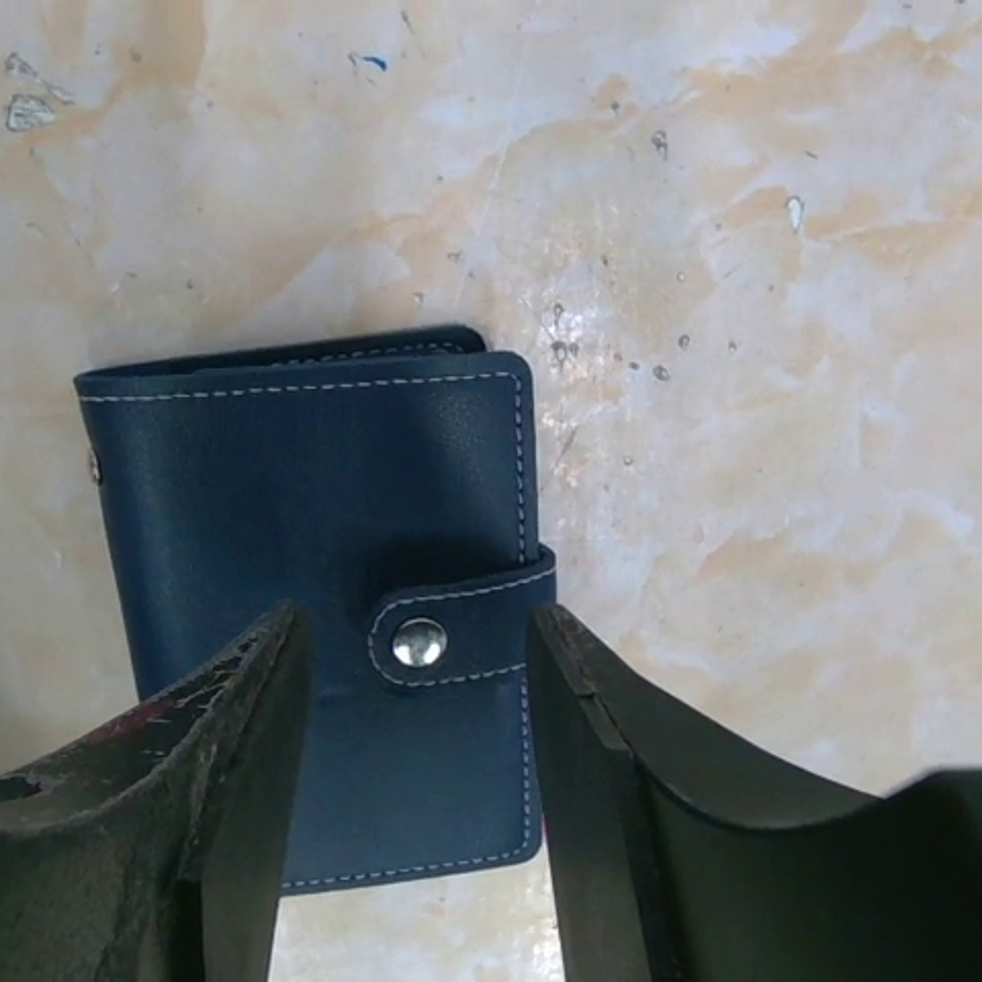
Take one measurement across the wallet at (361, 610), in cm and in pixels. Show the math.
Actual span ≈ 8.0 cm
Endpoints: (130, 639), (552, 587)
Span in pixels = sqrt((552 - 130)^2 + (639 - 587)^2) = 425 px
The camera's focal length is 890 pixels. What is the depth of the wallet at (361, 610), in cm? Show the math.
Depth = focal length * actual span / span in pixels = 890 * 8.0 / 425 = 16.8 cm
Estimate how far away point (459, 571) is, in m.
0.17
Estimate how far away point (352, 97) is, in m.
0.15
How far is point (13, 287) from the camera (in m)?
0.15
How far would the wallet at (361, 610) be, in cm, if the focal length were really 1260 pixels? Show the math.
Depth = focal length * actual span / span in pixels = 1260 * 8.0 / 425 = 23.7 cm
